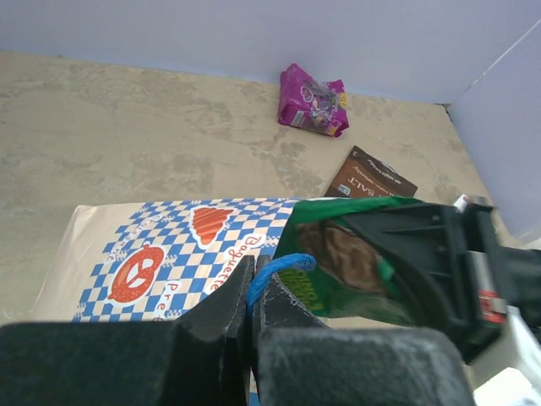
shallower of the spot at pixel (394, 25) and the spot at pixel (34, 159): the spot at pixel (34, 159)
camera range to the spot at pixel (337, 40): 28.2 inches
the spot at pixel (198, 58) vs the spot at pixel (476, 369) depth delta: 19.6 inches
measured depth of the spot at pixel (506, 238): 31.6 inches
distance from camera to the spot at pixel (258, 137): 26.7 inches
Euclidean distance the spot at pixel (506, 238) to the spot at pixel (198, 58): 33.1 inches
dist the spot at pixel (476, 369) to the spot at pixel (394, 25): 28.7 inches
